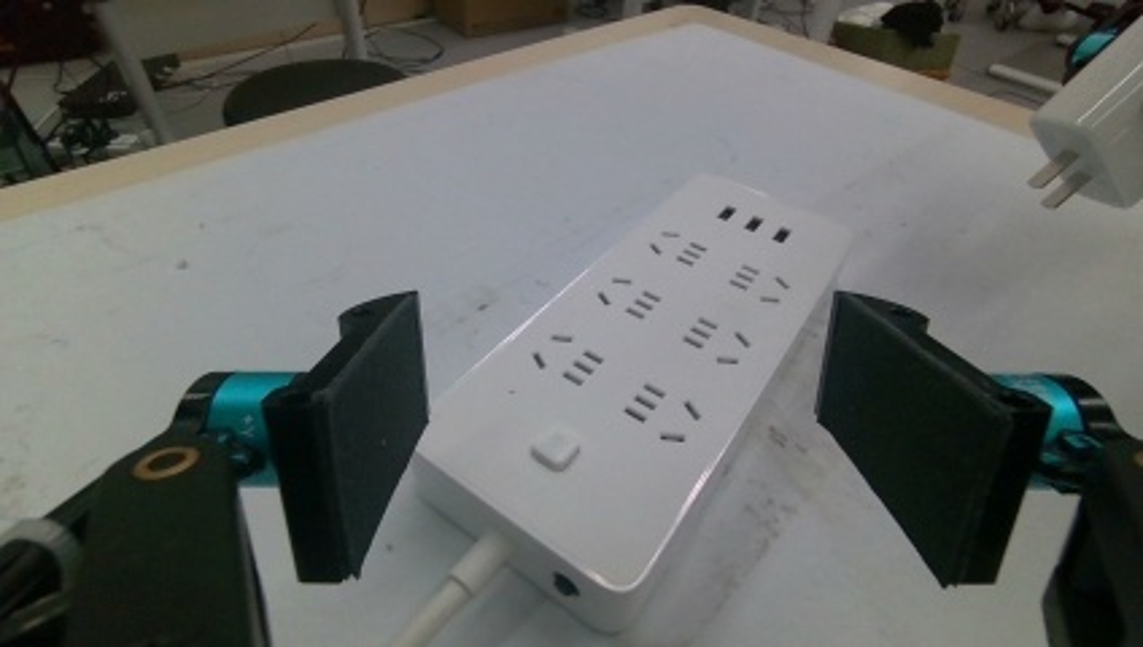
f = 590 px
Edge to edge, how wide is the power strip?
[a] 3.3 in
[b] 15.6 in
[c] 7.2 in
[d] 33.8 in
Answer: a
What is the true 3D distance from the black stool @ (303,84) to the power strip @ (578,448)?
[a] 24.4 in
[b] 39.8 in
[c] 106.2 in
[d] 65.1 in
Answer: b
